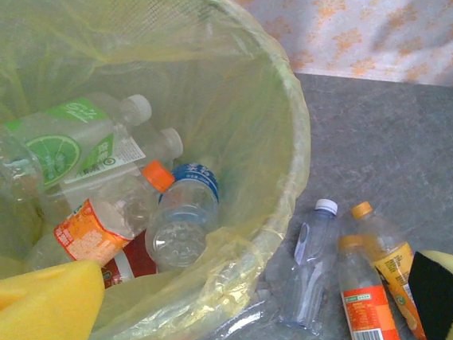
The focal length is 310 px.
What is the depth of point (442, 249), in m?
0.537
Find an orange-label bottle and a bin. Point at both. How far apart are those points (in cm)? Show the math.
Orange-label bottle: pixel (370, 320), depth ≈ 39.1 cm
Bin: pixel (119, 28), depth ≈ 27.9 cm
Gap across the image ≈ 42.0 cm
Depth gap = 39.1 - 27.9 = 11.2 cm
Distance = sqrt(gap across the image^2 + depth gap^2) = sqrt(42.0^2 + 11.2^2) = 43.5 cm
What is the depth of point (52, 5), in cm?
23.9
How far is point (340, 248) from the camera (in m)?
0.457
